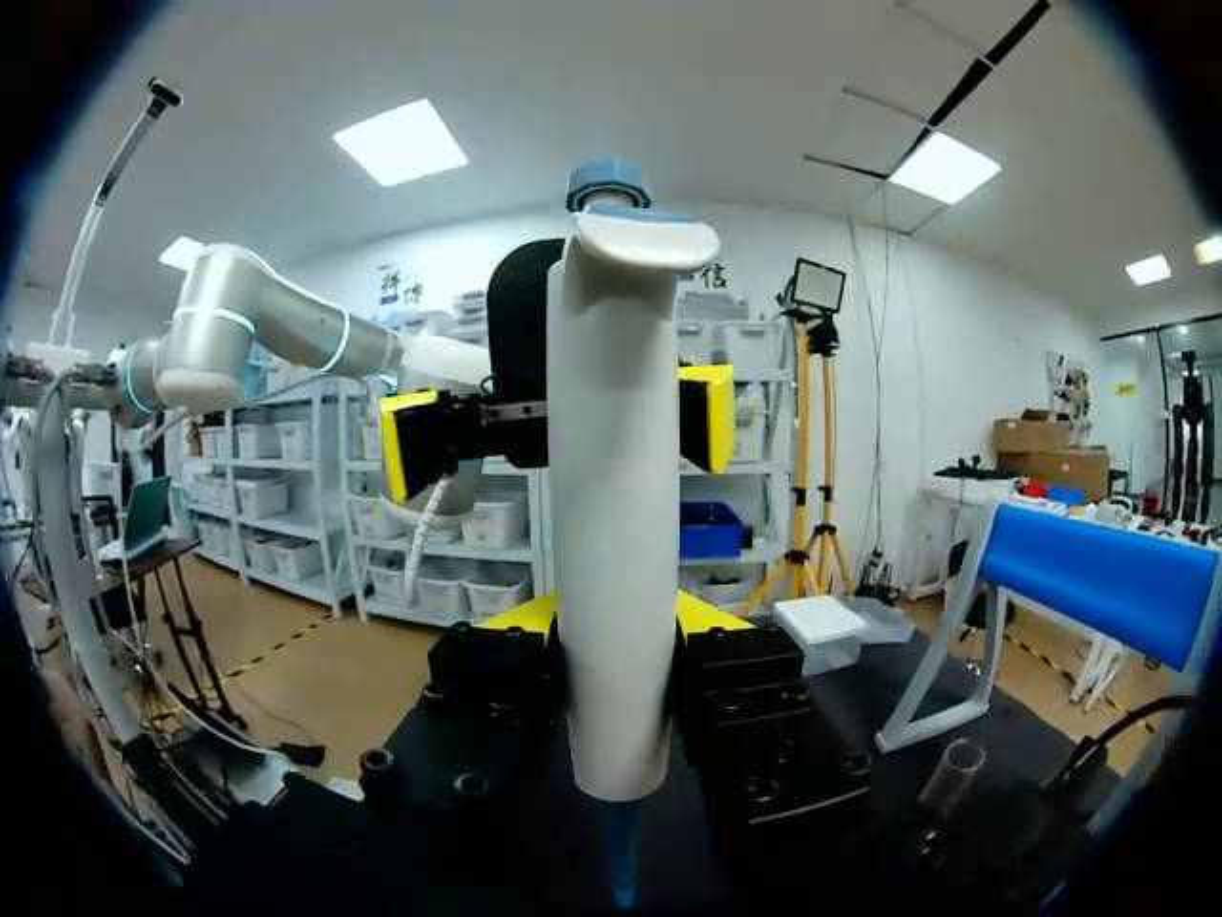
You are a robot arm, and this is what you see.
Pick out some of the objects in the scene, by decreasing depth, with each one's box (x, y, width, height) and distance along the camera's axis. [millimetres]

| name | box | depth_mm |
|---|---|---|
| white storage bin | [269, 539, 54, 42] | 1976 |
| white storage bin | [369, 554, 36, 52] | 1922 |
| white storage bin | [275, 420, 38, 40] | 1865 |
| white storage bin | [349, 495, 56, 44] | 1854 |
| white storage bin | [416, 558, 54, 65] | 1832 |
| white storage bin | [462, 493, 65, 55] | 1822 |
| white storage bin | [466, 564, 65, 59] | 1818 |
| white storage bin | [676, 321, 38, 44] | 1781 |
| white storage bin | [720, 321, 63, 57] | 1752 |
| blue plastic bin | [680, 501, 65, 57] | 1674 |
| yellow tripod | [743, 317, 110, 298] | 1604 |
| white storage bin | [775, 596, 94, 80] | 441 |

